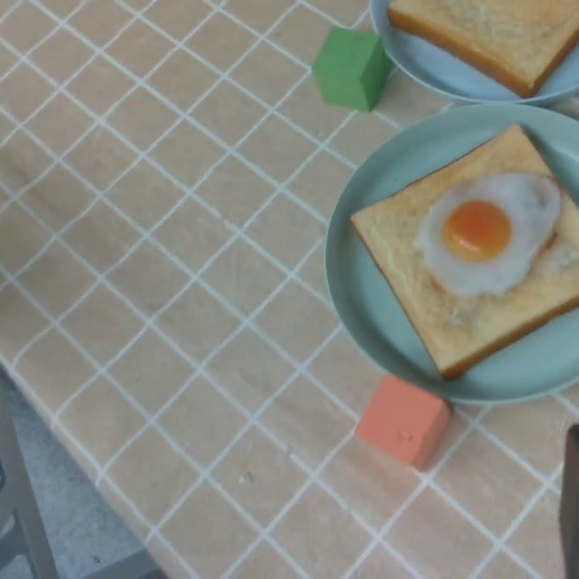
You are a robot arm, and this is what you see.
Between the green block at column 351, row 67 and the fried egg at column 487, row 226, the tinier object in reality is the green block.
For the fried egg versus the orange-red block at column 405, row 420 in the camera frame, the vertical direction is up.
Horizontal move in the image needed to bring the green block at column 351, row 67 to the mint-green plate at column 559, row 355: right.
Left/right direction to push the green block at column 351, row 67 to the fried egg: right.
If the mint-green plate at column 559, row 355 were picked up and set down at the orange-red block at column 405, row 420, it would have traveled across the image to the left.
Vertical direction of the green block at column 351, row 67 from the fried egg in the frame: up
